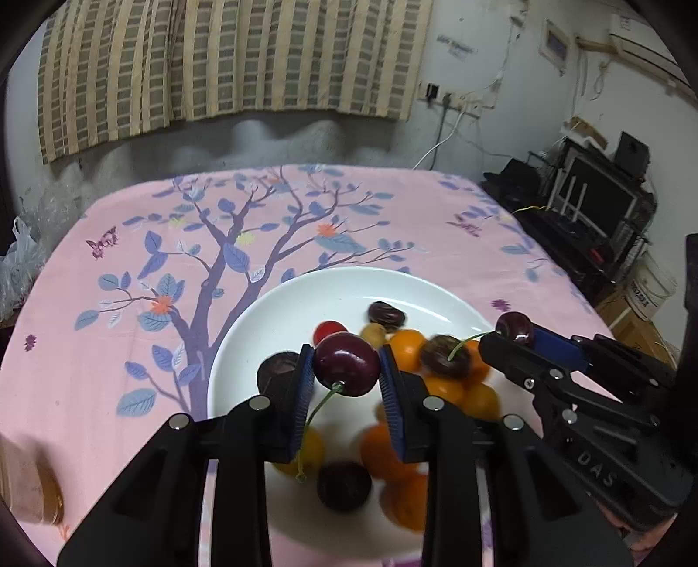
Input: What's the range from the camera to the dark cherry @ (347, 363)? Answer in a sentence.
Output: Seen from the camera, the dark cherry @ (347, 363) lies at a depth of 10.5 centimetres.
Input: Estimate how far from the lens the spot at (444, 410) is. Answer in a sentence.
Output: The spot at (444, 410) lies at roughly 7.2 centimetres from the camera.
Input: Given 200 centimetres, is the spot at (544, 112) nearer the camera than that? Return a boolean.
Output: true
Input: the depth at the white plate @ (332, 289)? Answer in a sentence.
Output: The picture puts the white plate @ (332, 289) at a depth of 25.8 centimetres.
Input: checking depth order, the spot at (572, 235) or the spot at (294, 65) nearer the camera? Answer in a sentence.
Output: Of the spot at (572, 235) and the spot at (294, 65), the camera is closer to the spot at (294, 65).
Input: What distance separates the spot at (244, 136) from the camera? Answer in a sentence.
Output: The camera depth at the spot at (244, 136) is 77.8 centimetres.
